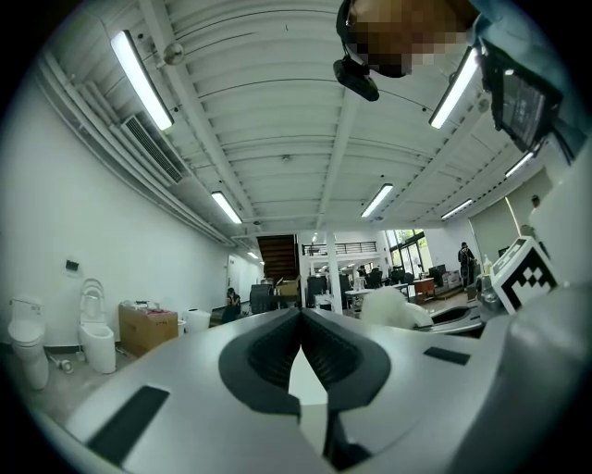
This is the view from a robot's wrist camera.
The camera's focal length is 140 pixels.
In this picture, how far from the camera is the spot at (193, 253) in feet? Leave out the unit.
10.3
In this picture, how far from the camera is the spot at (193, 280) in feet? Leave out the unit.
9.8
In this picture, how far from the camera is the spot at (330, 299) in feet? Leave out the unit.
10.3
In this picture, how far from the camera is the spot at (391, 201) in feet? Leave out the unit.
10.5
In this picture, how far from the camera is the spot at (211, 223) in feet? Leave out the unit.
12.0
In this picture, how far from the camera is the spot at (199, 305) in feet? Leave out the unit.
9.9
